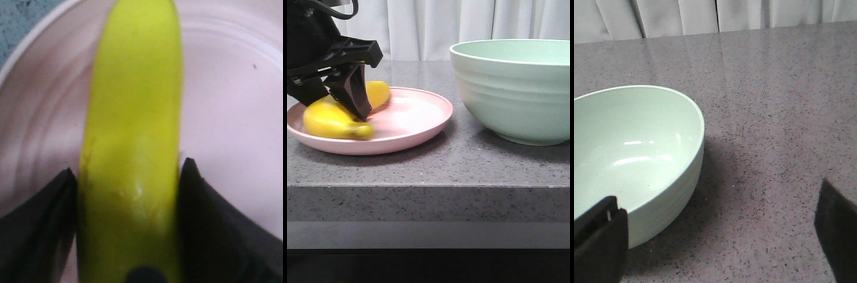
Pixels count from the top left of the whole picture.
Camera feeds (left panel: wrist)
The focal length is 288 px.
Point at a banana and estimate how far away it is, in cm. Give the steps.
Position in the image: (131, 135)
Edges: (83, 141), (178, 142)
Size in pixels = sqrt((178 - 83)**2 + (142 - 141)**2) = 95 px
True size ~ 3.8 cm
Depth = focal length * true size / size in pixels = 288 * 3.8 / 95 = 11.5 cm
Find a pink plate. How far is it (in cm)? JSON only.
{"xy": [253, 118], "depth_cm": 15.3}
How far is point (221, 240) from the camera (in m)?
0.083
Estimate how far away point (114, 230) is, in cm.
10.1
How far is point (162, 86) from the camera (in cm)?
11.8
